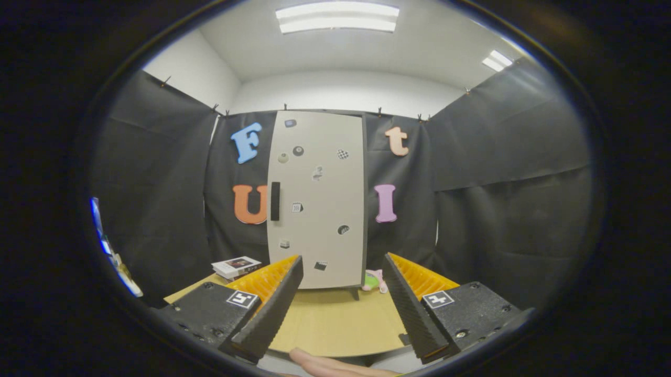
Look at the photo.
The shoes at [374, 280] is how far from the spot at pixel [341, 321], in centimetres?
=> Approximately 40.1 cm.
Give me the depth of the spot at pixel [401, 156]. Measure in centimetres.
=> Depth: 131.9 cm.
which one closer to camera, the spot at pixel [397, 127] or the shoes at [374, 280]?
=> Looks like the shoes at [374, 280].
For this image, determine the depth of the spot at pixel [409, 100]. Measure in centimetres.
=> I'd say 178.3 cm.
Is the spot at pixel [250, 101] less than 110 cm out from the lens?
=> nope
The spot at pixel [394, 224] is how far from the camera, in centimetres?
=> Depth: 130.4 cm.
